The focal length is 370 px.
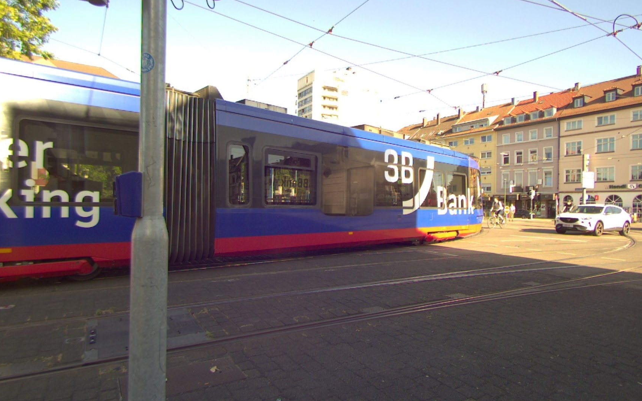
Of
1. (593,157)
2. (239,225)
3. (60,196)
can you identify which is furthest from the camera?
(593,157)

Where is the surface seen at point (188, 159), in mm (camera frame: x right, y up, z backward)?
(-2482, 741, -6867)

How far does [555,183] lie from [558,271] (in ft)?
186

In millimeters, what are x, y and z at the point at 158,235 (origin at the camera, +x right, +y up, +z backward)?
(-2847, -586, -6408)

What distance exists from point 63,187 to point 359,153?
6772mm

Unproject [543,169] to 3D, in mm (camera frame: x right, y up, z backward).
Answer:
(34096, 4569, -57891)

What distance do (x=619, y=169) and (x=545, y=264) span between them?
175ft

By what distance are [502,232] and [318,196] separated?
1168cm

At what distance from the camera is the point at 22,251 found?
5.29m

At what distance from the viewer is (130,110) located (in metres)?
6.22

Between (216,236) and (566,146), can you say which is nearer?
(216,236)

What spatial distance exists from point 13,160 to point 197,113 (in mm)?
2909

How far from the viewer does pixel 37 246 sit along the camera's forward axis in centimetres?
539

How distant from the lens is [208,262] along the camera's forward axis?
8.05 metres

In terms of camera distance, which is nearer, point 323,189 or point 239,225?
point 239,225

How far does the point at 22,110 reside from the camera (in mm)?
5291

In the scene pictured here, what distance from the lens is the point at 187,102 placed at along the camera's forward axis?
22.5 ft

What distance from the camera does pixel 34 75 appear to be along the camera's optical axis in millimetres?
5370

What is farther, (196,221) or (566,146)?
(566,146)

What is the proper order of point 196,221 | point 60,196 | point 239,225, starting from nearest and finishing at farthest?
1. point 60,196
2. point 196,221
3. point 239,225

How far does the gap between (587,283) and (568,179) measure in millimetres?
57117

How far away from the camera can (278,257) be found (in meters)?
8.84

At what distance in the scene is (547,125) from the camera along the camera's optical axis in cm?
5718
